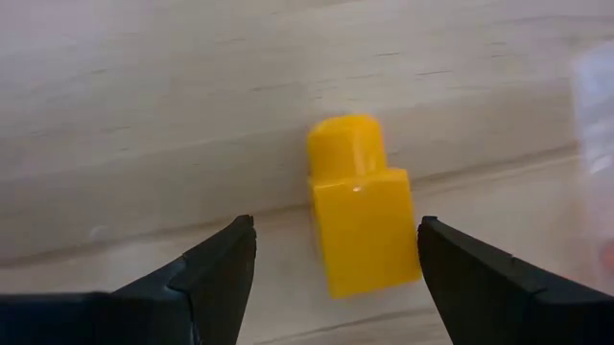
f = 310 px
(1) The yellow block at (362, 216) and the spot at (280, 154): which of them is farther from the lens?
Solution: The spot at (280, 154).
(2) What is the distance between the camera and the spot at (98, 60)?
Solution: 114 mm.
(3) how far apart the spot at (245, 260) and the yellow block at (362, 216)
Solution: 39 mm.
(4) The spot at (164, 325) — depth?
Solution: 50 mm.
